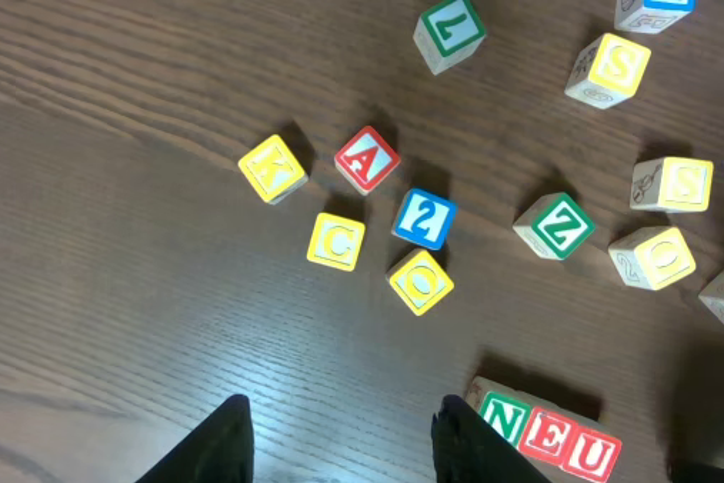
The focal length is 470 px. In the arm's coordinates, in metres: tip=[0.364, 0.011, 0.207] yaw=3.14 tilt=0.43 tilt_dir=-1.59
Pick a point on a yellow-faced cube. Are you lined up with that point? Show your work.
Yellow-faced cube: pixel (419, 279)
Where the gripper would land: (333, 300)
Gap right in the image ~ 0.051 m
Gap up in the image ~ 0.017 m
Image right, in the arm's axes = (cos(yaw), sin(yaw)) = (cos(3.14), sin(3.14)) = (-1.000, 0.002)
Image up, in the arm's axes = (-sin(yaw), cos(yaw)) = (-0.002, -1.000)
Move = gap right * image right + gap up * image up = 0.051 * (-1.000, 0.002) + 0.017 * (-0.002, -1.000) = (-0.051, -0.017) m
New position = tip + move = (0.364, 0.011) + (-0.051, -0.017) = (0.313, -0.006) m
Distance to move = sqrt((-0.051)**2 + (-0.017)**2) = 0.054 m
Lined up (within 0.02 m)? 0.054 >= 0.02, so no
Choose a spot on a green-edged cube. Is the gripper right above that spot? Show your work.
Green-edged cube: pixel (553, 226)
Where the gripper would land: (333, 300)
Gap right in the image ~ 0.131 m
Gap up in the image ~ 0.049 m
Image right, in the arm's axes = (cos(yaw), sin(yaw)) = (cos(3.14), sin(3.14)) = (-1.000, 0.002)
Image up, in the arm's axes = (-sin(yaw), cos(yaw)) = (-0.002, -1.000)
Move = gap right * image right + gap up * image up = 0.131 * (-1.000, 0.002) + 0.049 * (-0.002, -1.000) = (-0.131, -0.049) m
New position = tip + move = (0.364, 0.011) + (-0.131, -0.049) = (0.233, -0.038) m
Distance to move = sqrt((-0.131)**2 + (-0.049)**2) = 0.140 m
Lined up (within 0.02 m)? 0.140 >= 0.02, so no
